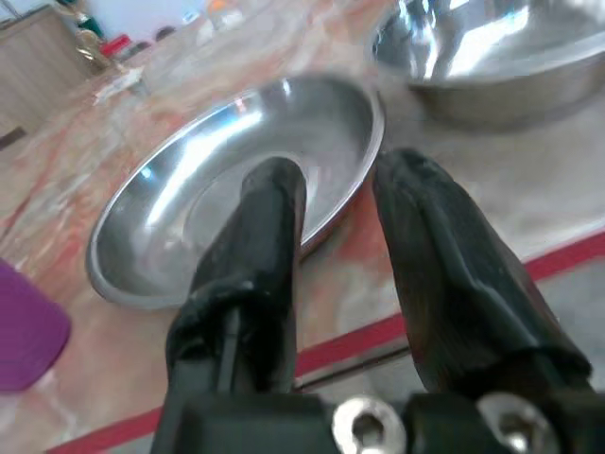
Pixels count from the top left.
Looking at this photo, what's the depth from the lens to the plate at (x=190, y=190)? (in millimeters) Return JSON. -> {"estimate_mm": 267}
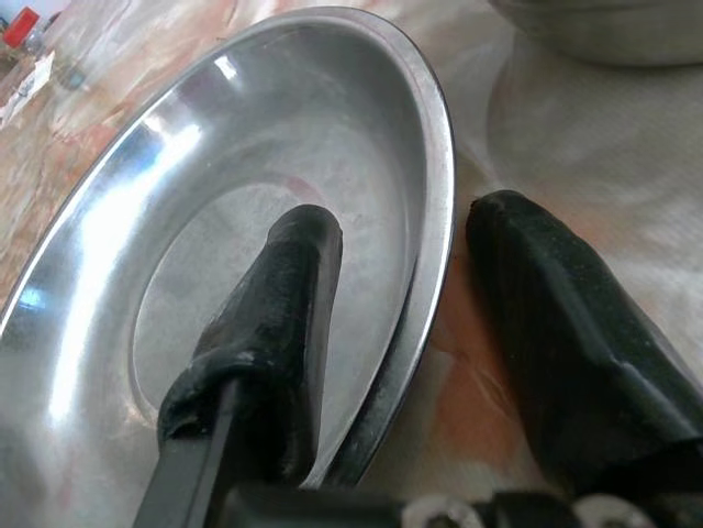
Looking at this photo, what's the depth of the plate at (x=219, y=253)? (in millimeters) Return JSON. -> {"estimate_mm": 165}
